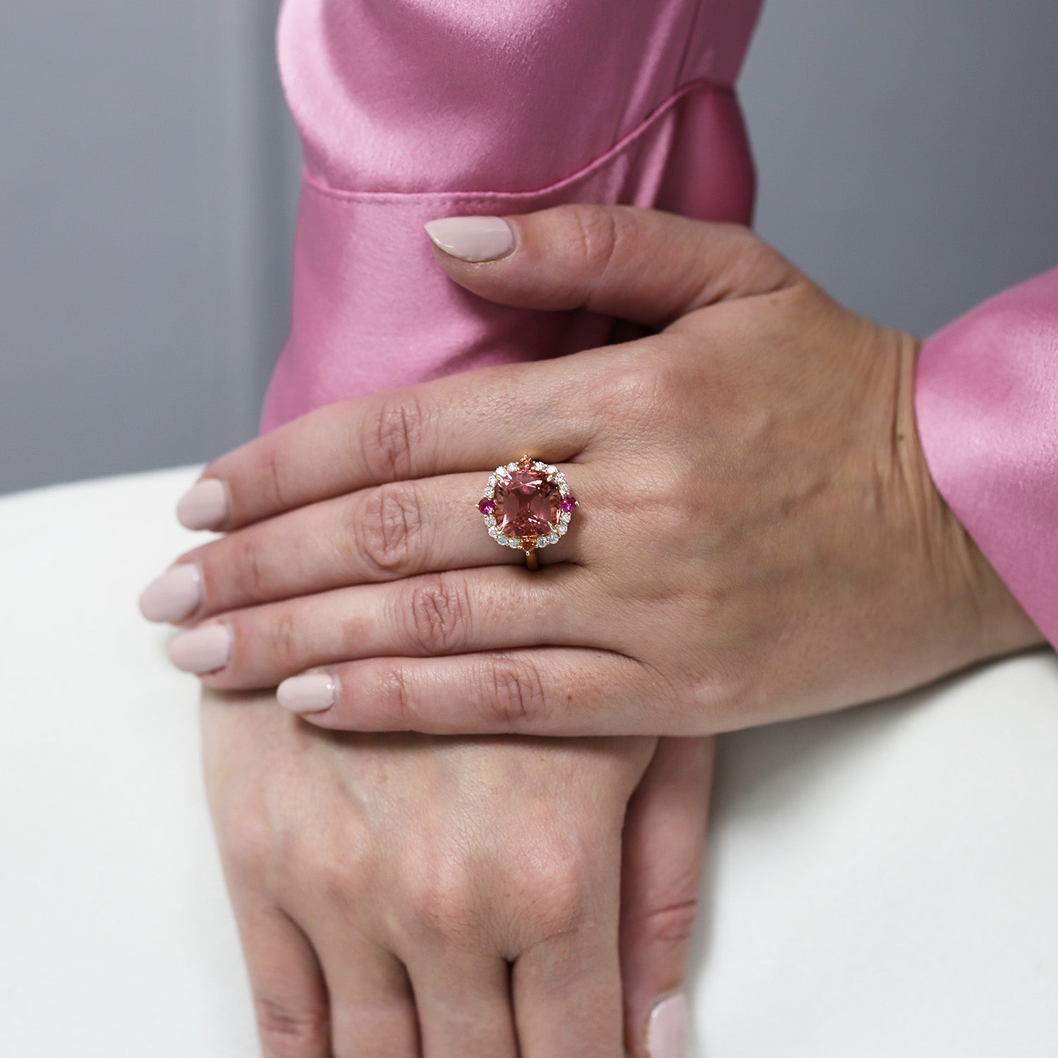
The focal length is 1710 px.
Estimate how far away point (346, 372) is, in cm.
36.2
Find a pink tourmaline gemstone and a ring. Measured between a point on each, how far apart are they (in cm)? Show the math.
Pink tourmaline gemstone: pixel (526, 503), depth ≈ 32.5 cm
Ring: pixel (527, 506), depth ≈ 32.5 cm
Offset in the image plane ≈ 0.0 cm
Depth offset = 32.5 − 32.5 = 0.0 cm
Total distance = √(offset in the image plane² + depth offset²) = √(0.0² + 0.0²) = 0.0 cm
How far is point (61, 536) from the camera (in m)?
0.40
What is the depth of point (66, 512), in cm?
40.4
